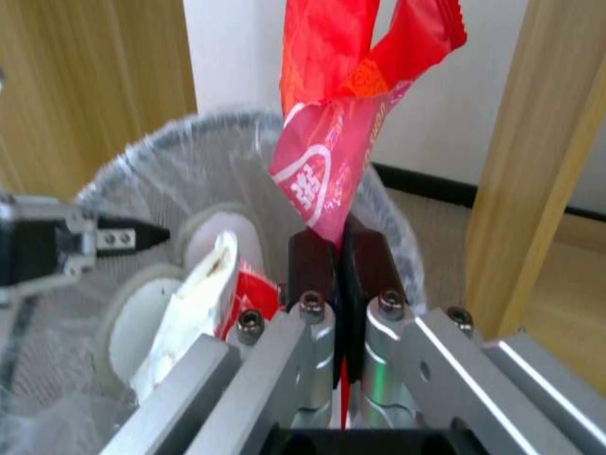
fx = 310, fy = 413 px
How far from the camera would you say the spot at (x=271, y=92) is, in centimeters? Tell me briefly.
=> The spot at (x=271, y=92) is at a depth of 94.9 centimeters.
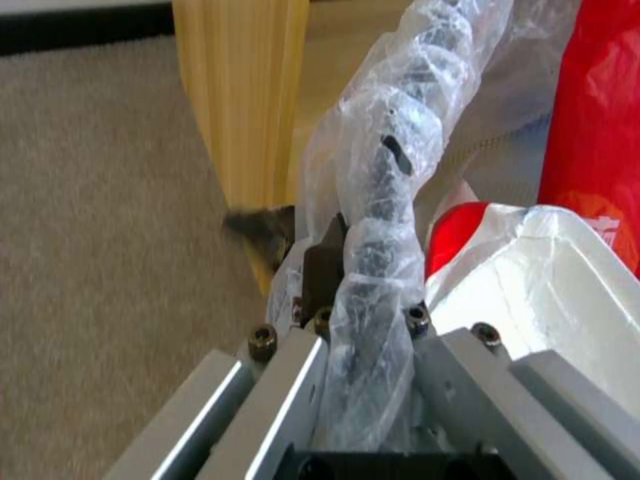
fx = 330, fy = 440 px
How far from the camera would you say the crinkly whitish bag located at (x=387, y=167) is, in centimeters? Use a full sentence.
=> The crinkly whitish bag located at (x=387, y=167) is at a depth of 11.0 centimeters.
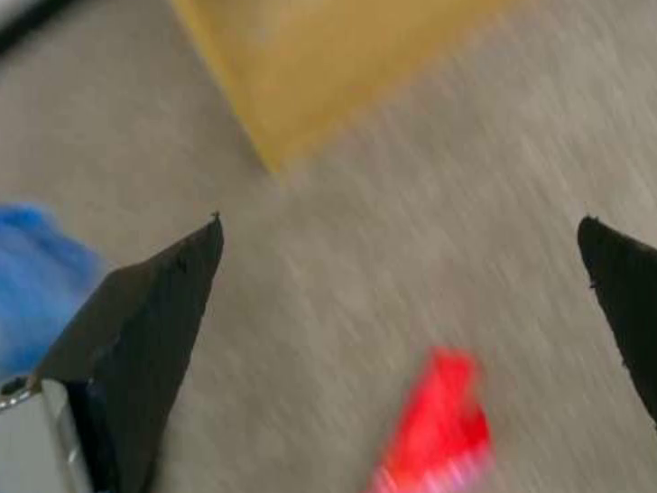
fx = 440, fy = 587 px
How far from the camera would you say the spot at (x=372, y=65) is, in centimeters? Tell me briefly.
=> The spot at (x=372, y=65) is at a depth of 51.0 centimeters.
